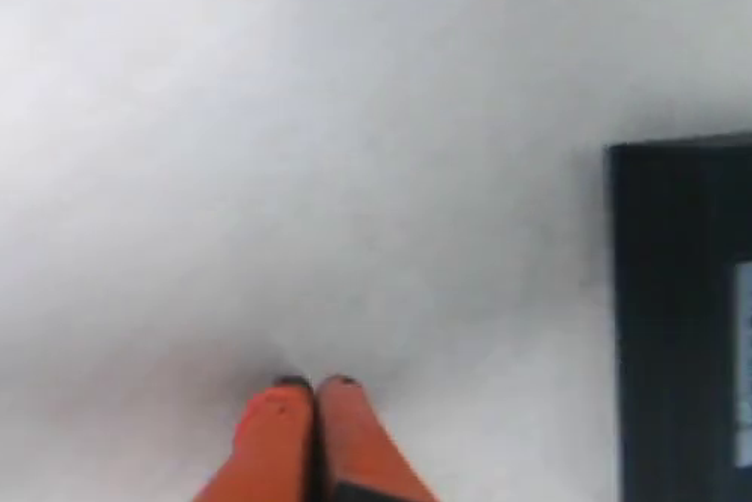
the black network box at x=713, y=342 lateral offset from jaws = Right by 7.2 cm.
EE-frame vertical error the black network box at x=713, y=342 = Up by 0.4 cm.
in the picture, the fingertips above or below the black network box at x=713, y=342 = Below.
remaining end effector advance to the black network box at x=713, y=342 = 2.1 cm.
